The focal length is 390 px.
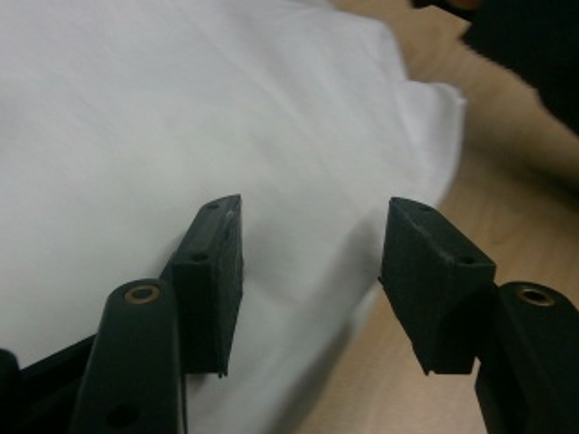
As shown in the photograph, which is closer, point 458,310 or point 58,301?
point 458,310

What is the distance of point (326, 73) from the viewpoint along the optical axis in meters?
0.224

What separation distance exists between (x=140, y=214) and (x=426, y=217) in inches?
4.68

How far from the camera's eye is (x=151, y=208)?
16.6cm

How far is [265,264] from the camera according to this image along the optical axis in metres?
0.153

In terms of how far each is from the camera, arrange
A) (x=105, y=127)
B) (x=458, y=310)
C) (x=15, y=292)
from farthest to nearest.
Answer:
(x=105, y=127) → (x=15, y=292) → (x=458, y=310)

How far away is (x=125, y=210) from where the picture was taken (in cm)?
16.4

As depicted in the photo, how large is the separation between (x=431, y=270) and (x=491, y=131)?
0.698ft

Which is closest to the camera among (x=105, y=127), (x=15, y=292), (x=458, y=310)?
(x=458, y=310)

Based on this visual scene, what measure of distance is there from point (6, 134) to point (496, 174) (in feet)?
0.838

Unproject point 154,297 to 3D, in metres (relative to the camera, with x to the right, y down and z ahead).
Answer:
(-0.024, 0.014, 0.069)

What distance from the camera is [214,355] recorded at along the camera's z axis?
0.079m

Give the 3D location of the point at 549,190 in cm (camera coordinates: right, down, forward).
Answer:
(14.9, -1.5, 22.8)

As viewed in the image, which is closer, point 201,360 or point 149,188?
point 201,360

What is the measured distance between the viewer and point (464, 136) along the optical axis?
0.816 feet

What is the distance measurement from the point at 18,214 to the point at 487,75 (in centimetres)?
31.5

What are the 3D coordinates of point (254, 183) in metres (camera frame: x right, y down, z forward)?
(-0.016, -0.015, 0.180)

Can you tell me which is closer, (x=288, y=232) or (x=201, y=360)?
(x=201, y=360)

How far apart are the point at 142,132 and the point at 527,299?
172 mm

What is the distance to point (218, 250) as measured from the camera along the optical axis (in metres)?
0.080

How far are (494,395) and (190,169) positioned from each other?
14.8 centimetres

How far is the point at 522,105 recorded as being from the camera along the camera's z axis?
0.278 meters

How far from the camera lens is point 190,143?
18.9 cm
